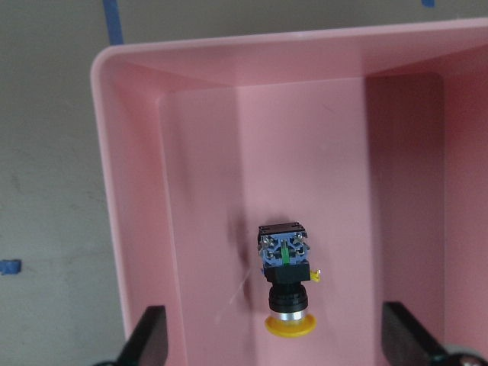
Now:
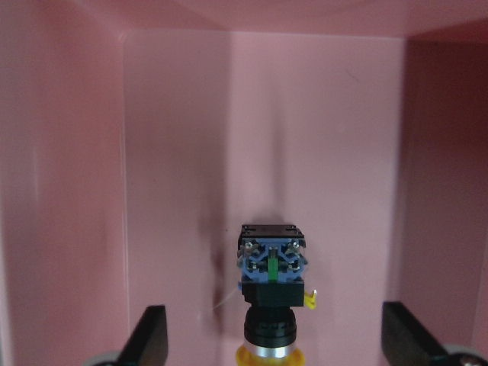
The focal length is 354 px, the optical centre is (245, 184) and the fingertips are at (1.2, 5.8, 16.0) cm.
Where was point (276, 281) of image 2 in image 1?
[288, 264]
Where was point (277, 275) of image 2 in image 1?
[289, 260]
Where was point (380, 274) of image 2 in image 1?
[367, 253]
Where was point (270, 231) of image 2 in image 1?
[280, 228]
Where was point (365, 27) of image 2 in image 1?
[332, 73]
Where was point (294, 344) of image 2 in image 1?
[307, 309]
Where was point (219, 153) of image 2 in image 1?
[236, 176]
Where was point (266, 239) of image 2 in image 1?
[278, 234]
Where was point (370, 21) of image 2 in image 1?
[335, 70]
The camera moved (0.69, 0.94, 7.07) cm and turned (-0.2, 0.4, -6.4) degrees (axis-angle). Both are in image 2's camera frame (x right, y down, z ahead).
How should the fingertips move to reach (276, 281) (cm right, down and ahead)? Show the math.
Match in image 1: (288, 264)
Lens distortion: small
Corrected for the turn = (288, 264) rotated by (0.2, -0.4, 6.4) degrees = (276, 267)
Shift in y = 267 - 281 = -14 px
Pixels from centre = 267 - 184 = 83 px
Depth = (focal length * move down - pixels from centre * move ahead) / shift = (354 * 0.94 - 83 * 7.07) / (-14) = (332.76 - 586.81) / (-14) = -254.05 / (-14) = 18.1 cm
Right of the camera = (x - centre x) * depth / focal length = (276 - 245) * 18.1 / 354 = 1.6 cm
Down from the camera = (y - centre y) * depth / focal length = (281 - 184) * 18.1 / 354 = 5.0 cm
From the fingertips = (right, down, depth) - fingertips = (1.6, 5.0, 18.1) - (1.2, 5.8, 16.0) = (0.4, -0.8, 2.1) cm
If I closed now, would that point be between the fingertips? no
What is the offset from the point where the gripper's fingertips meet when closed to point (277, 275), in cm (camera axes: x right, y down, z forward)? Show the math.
Match in image 1: (289, 260)
Lens distortion: small
Corrected for the turn = (289, 260) rotated by (0.2, -0.4, 6.4) degrees = (278, 263)
Shift in y = 263 - 275 = -12 px
Pixels from centre = 263 - 184 = 79 px
Depth = (focal length * move down - pixels from centre * move ahead) / shift = (354 * 0.94 - 79 * 7.07) / (-12) = (332.76 - 558.53) / (-12) = -225.77 / (-12) = 18.8 cm
Right of the camera = (x - centre x) * depth / focal length = (277 - 245) * 18.8 / 354 = 1.7 cm
Down from the camera = (y - centre y) * depth / focal length = (275 - 184) * 18.8 / 354 = 4.8 cm
From the fingertips = (right, down, depth) - fingertips = (1.7, 4.8, 18.8) - (1.2, 5.8, 16.0) = (0.5, -1.0, 2.8) cm
If I closed now, would that point be between the fingertips? no
